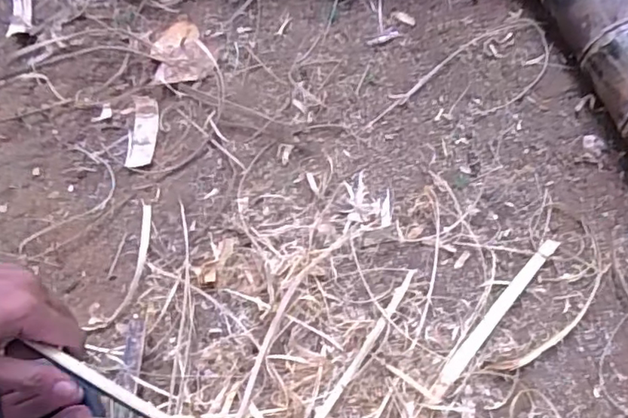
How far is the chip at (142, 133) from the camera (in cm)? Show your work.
Endpoints: (149, 96), (136, 169)
True span ≈ 8.5 cm
Span in the image = √((149 − 136)² + (169 − 96)²) = 74 px
Focal length ≈ 560 px
Distance from the camera = focal length × true span ÷ span in the image = 560 × 8.5 ÷ 74 = 64.3 cm
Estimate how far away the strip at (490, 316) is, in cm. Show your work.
Endpoints: (551, 240), (429, 401)
True span ≈ 18.4 cm
Span in the image = √((551 − 429)² + (401 − 240)²) = 202 px
Distance from the camera = focal length × true span ÷ span in the image = 560 × 18.4 ÷ 202 = 51.0 cm
